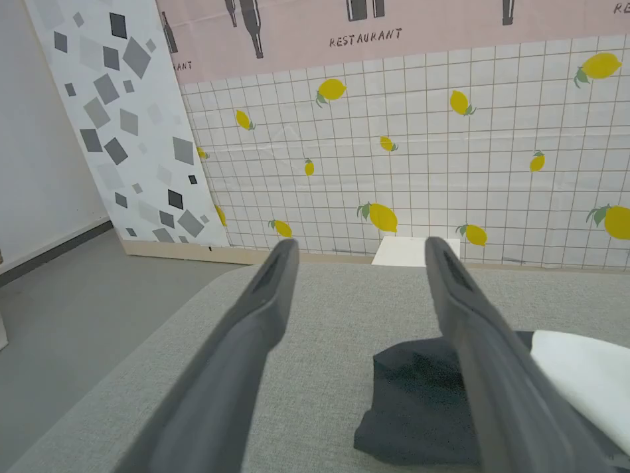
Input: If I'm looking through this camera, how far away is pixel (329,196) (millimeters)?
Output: approximately 1009 millimeters
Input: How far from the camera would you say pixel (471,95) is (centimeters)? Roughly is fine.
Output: approximately 73 centimeters
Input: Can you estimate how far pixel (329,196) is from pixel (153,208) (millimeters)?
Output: approximately 746 millimeters
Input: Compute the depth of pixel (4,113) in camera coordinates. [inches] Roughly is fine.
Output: approximately 57 inches
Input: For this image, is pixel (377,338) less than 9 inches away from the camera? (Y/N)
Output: N
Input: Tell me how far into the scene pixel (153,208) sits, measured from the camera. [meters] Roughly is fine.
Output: approximately 1.33 meters
